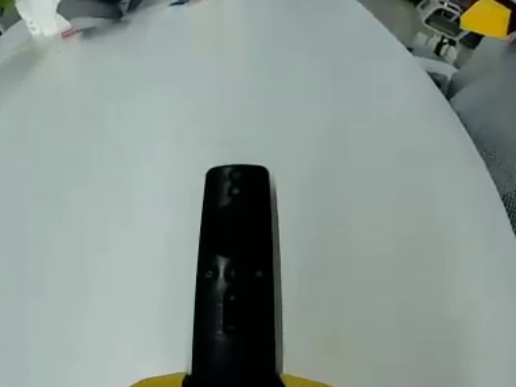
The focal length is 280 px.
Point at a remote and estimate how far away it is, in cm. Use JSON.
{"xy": [237, 305], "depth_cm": 11.7}
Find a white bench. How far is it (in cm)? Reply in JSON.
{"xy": [63, 184], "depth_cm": 17.9}
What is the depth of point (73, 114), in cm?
21.8
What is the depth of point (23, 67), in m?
0.30
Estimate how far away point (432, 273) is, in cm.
14.2
